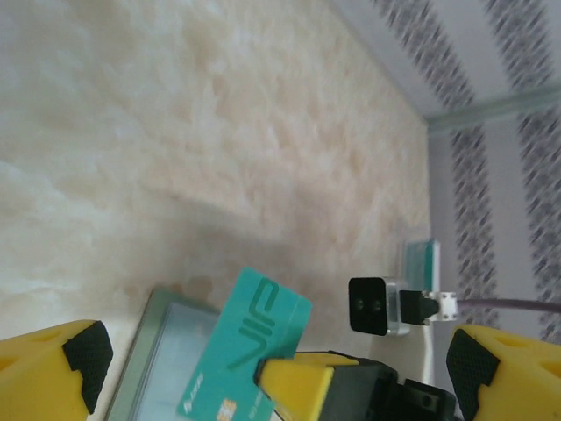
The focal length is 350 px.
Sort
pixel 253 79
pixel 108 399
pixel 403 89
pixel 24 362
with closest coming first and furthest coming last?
1. pixel 24 362
2. pixel 108 399
3. pixel 253 79
4. pixel 403 89

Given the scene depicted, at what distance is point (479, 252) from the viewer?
2.373ft

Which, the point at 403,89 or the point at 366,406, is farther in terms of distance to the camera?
the point at 403,89

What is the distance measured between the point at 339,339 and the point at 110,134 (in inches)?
13.55

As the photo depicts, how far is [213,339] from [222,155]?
0.570 feet

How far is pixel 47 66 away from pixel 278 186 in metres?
0.22

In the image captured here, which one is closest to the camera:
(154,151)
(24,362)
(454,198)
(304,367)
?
(24,362)

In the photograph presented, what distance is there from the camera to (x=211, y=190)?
0.30m

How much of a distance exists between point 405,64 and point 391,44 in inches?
2.61

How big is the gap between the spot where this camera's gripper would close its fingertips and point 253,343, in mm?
112

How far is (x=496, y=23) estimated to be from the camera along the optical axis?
0.56 m

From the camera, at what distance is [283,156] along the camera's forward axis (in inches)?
14.94

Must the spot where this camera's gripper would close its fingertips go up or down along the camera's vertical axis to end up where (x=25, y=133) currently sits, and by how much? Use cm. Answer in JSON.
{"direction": "up", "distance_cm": 8.1}

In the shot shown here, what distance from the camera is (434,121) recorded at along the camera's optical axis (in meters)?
0.83

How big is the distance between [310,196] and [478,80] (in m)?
0.54

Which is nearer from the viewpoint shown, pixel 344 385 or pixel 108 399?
pixel 344 385

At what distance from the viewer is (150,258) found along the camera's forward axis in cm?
24.9

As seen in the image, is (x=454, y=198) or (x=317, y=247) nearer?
(x=317, y=247)

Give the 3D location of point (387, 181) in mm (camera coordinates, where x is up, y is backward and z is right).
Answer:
(55, -589, 192)

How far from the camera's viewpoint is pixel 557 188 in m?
0.66

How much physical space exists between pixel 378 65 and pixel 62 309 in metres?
0.61

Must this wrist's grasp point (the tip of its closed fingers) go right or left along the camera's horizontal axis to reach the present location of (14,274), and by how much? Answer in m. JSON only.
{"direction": "left", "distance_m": 0.144}

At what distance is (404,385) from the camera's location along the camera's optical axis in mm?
219

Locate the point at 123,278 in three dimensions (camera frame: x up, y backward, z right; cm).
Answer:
(-4.4, -23.3, -10.3)

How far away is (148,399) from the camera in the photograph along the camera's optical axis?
22.6cm

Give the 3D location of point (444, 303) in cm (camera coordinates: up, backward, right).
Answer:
(-6.3, -23.9, 11.9)

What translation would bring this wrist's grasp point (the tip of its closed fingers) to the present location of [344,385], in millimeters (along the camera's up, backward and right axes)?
(-63, -100, 39)
